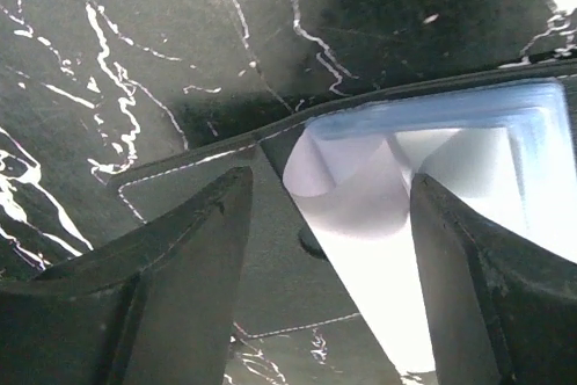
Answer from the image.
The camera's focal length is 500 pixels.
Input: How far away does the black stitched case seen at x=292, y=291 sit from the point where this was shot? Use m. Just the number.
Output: 0.23
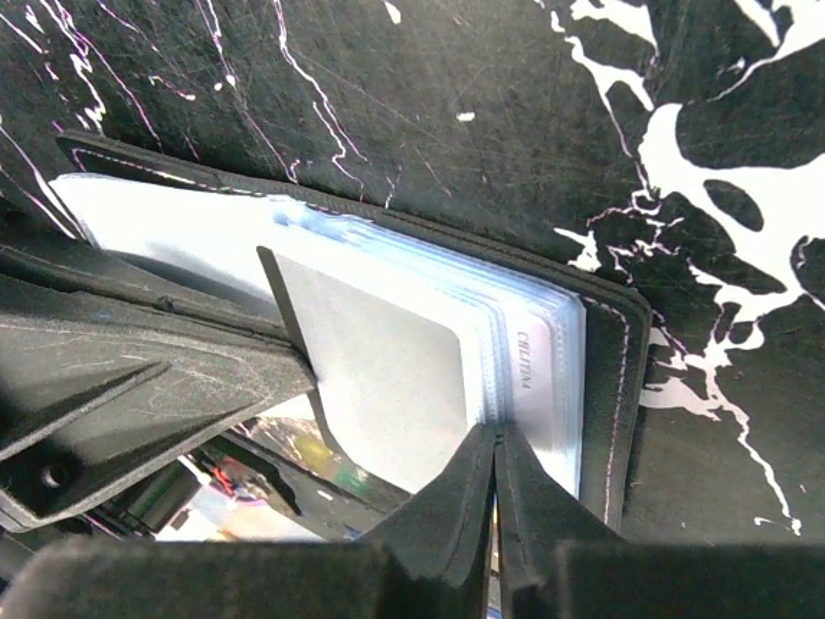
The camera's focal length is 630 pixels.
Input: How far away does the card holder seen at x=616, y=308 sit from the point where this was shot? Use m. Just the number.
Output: 0.11
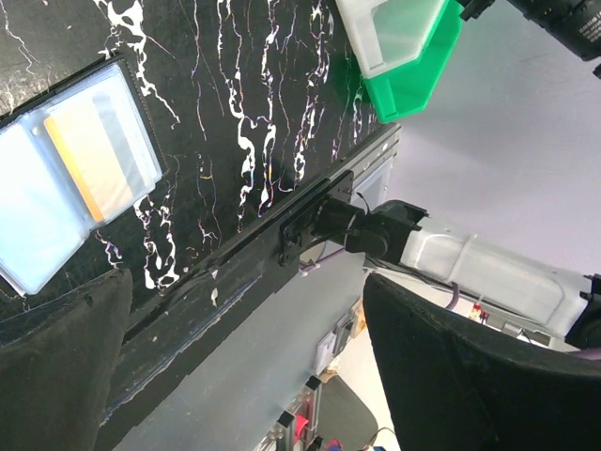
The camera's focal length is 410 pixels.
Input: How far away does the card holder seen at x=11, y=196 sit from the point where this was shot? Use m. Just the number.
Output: 0.24
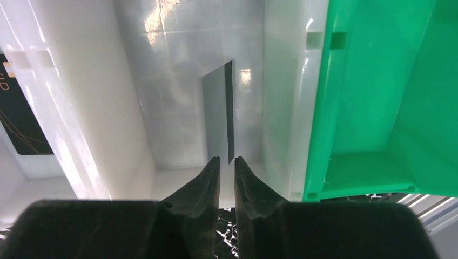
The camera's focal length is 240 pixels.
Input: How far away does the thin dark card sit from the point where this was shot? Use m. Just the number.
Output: 0.18
